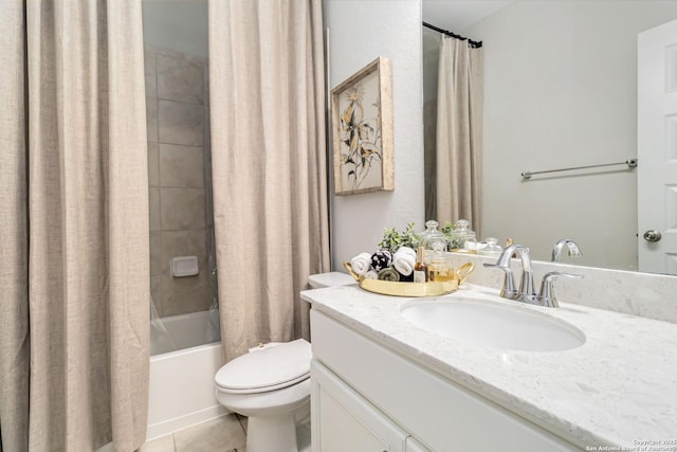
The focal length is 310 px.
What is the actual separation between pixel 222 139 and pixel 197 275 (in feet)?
3.68

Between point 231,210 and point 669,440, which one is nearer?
point 669,440

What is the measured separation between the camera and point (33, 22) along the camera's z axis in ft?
3.84

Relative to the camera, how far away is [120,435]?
1262 mm

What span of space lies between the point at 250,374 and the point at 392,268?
698mm

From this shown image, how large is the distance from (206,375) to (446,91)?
1701 millimetres

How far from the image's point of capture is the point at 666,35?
70cm

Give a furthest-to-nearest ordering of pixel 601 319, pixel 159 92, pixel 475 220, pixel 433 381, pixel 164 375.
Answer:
pixel 159 92 → pixel 164 375 → pixel 475 220 → pixel 601 319 → pixel 433 381

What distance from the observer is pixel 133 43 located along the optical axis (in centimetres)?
132

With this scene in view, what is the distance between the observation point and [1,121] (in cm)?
114

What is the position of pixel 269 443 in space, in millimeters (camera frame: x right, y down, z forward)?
(-276, 863, 1240)

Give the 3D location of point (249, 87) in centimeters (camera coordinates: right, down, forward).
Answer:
(-46, -72, 162)

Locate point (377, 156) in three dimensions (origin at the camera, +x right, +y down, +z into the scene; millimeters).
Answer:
(182, -330, 1471)

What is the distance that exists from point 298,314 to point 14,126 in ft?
4.72

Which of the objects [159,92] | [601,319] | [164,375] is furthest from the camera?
[159,92]

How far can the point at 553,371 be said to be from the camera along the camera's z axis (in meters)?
0.49

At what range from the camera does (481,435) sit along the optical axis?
0.48m

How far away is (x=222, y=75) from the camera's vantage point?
1.51m

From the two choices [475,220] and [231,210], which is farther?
[231,210]

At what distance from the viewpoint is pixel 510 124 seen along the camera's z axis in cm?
100

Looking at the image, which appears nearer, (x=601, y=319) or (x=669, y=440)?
(x=669, y=440)

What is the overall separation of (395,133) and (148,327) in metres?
1.40

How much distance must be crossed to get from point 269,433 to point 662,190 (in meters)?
1.46
